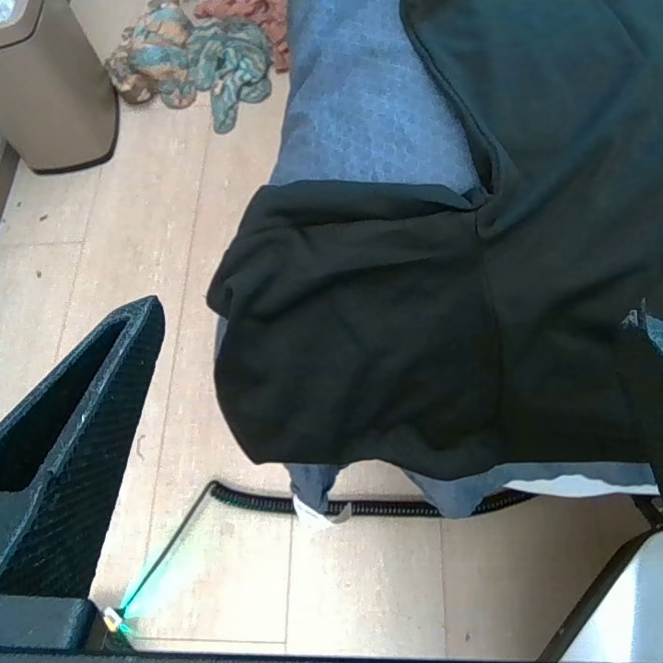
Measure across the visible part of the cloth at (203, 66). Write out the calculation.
Physical size ≈ 31.6 cm
Opposite edges: (122, 38), (270, 90)
Size in the image = √((270 − 122)² + (90 − 38)²) = 157 px
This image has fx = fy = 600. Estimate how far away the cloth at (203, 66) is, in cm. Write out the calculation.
Distance from the camera = focal length × physical size / size in the image = 600 × 31.6 / 157 = 120.8 cm
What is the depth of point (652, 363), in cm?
11.1
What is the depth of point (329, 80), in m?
0.349
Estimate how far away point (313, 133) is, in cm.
34.3
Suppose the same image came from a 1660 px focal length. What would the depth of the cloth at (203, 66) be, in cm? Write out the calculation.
Distance from the camera = focal length × physical size / size in the image = 1660 × 31.6 / 157 = 334.1 cm
